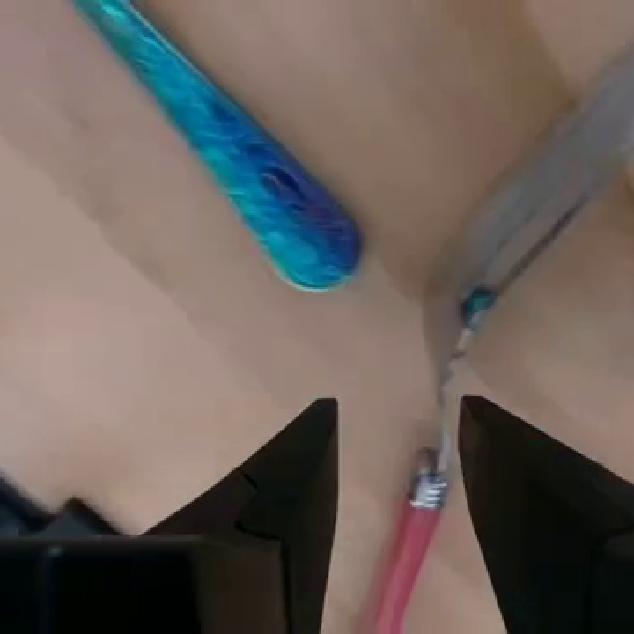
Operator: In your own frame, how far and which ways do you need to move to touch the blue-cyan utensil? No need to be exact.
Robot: 2 centimetres left, 3 centimetres up and 1 centimetre forward, gripper frame.
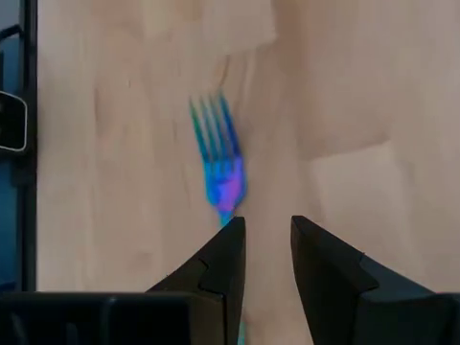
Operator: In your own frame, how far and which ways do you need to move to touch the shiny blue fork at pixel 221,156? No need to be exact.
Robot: 2 centimetres left, 0 centimetres up and 8 centimetres forward, gripper frame.
